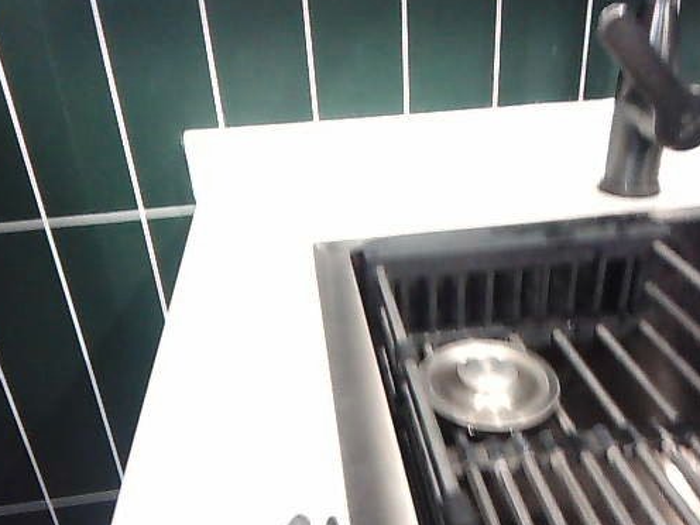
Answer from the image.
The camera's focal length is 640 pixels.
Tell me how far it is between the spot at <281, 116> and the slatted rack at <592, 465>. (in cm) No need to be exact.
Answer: 36 centimeters
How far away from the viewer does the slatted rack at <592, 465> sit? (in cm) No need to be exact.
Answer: 34 centimeters
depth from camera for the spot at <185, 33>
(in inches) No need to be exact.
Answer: 20 inches
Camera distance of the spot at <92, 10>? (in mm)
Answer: 492 millimeters
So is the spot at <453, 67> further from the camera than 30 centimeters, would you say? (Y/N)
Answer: Y
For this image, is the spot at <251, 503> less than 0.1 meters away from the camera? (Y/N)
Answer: N
